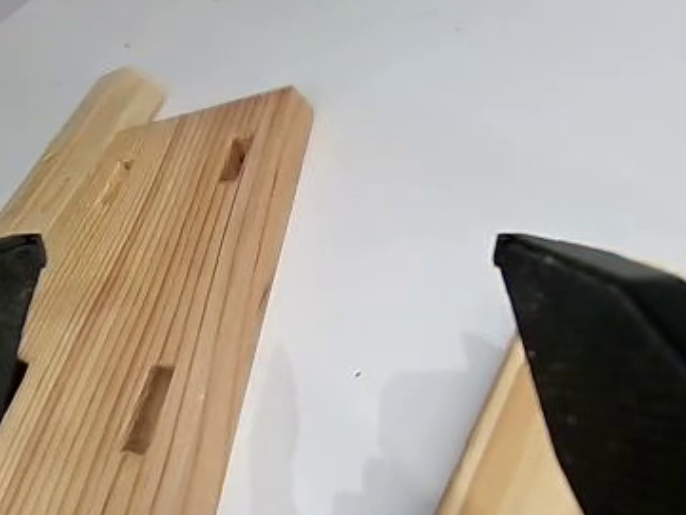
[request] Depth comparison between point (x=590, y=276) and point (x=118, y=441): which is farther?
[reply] Point (x=118, y=441)
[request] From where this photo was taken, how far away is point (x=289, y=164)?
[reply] 28.9 centimetres
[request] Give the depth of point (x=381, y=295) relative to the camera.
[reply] 23.0 centimetres
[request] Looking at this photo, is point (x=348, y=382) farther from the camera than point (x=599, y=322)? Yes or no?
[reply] Yes
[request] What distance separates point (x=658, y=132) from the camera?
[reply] 22.4 centimetres
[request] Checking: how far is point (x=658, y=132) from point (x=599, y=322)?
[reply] 17.8 centimetres
